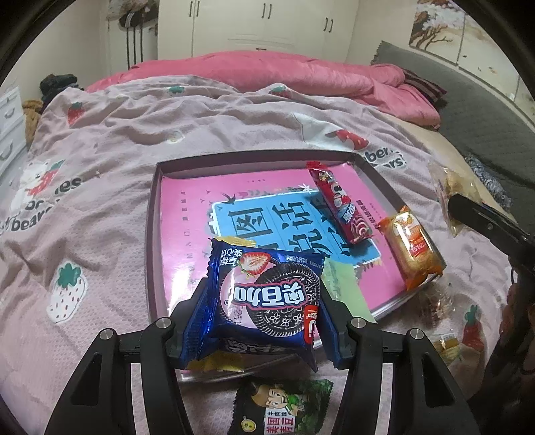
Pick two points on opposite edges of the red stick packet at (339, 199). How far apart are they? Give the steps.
True size: about 2.6 cm
Opposite edges: (327, 206), (348, 195)
Size in the image = sqrt((348 - 327)^2 + (206 - 195)^2) = 24 px
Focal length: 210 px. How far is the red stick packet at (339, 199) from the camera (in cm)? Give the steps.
Depth = focal length * true size / size in the image = 210 * 2.6 / 24 = 22.8 cm
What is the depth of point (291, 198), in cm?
24.5
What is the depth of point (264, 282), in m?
0.095
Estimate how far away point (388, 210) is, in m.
0.257
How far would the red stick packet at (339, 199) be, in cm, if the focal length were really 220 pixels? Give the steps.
Depth = focal length * true size / size in the image = 220 * 2.6 / 24 = 23.8 cm
